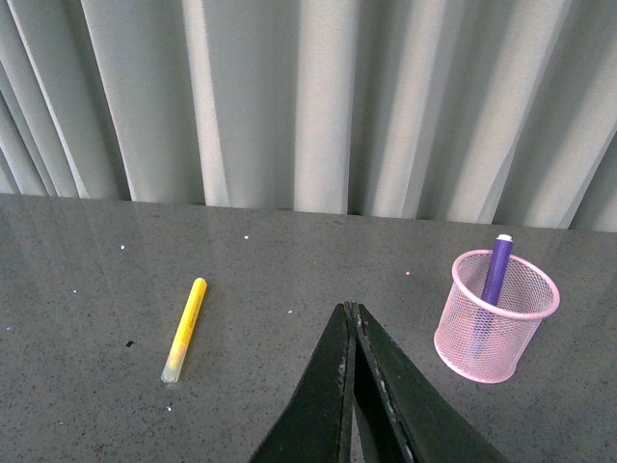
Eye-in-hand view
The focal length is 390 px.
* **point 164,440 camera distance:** 30.7 cm
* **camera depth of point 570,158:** 55.5 cm
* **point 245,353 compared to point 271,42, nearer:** point 245,353
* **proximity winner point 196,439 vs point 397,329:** point 196,439
